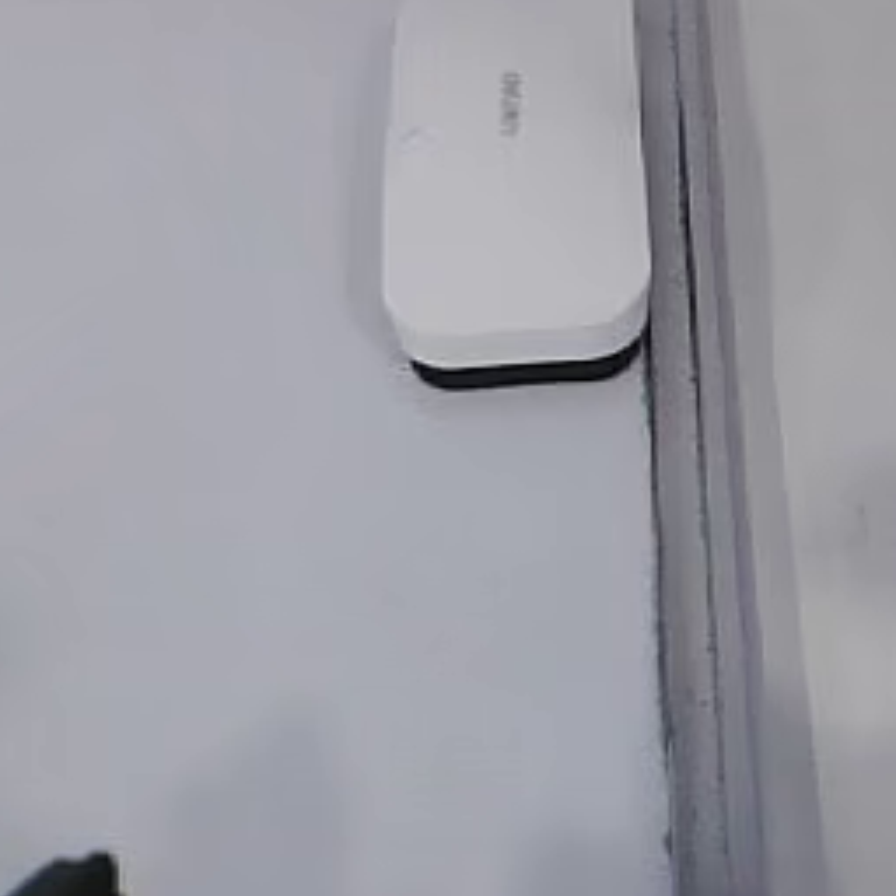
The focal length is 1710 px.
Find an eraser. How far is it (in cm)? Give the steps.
Pixel: (516, 173)
Opposite edges: (381, 187), (647, 174)
Size in pixels = √((647 - 381)² + (187 - 174)²) = 266 px
True size ≈ 6.2 cm
Depth = focal length · true size / size in pixels = 1710 · 6.2 / 266 = 39.9 cm
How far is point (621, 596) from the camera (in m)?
0.37
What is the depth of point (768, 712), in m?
0.35
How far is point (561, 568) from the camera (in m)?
0.37
